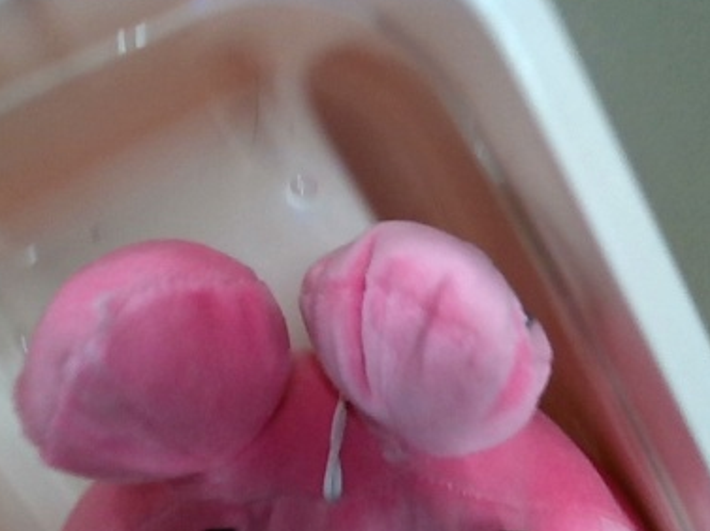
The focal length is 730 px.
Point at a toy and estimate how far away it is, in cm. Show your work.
Position in the image: (368, 462)
Edges: (84, 496), (605, 484)
Apparent size = √((605 - 84)² + (496 - 484)²) = 521 px
Actual size ≈ 12.5 cm
Depth = focal length × actual size / apparent size = 730 × 12.5 / 521 = 17.5 cm
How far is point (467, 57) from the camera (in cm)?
16.4
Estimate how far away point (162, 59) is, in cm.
22.4
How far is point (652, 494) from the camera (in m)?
0.212
